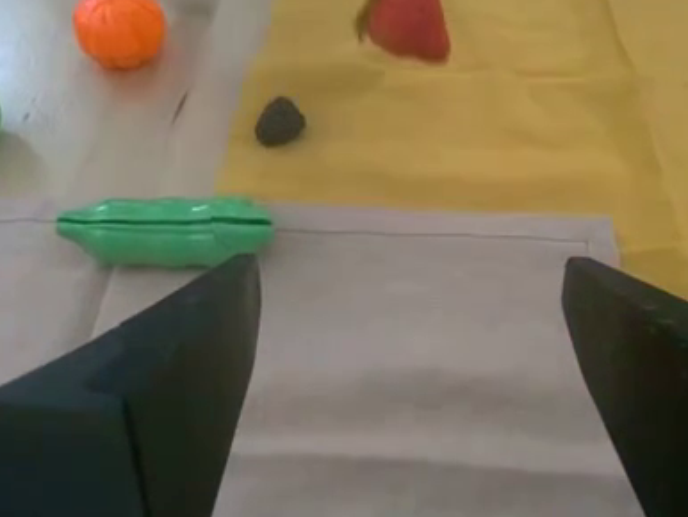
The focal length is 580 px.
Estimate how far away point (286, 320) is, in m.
0.249
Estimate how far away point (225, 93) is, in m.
0.334
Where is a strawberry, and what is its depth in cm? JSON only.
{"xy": [401, 24], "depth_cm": 22.1}
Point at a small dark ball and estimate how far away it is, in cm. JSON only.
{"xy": [278, 129], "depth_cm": 30.2}
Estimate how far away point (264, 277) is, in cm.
26.1
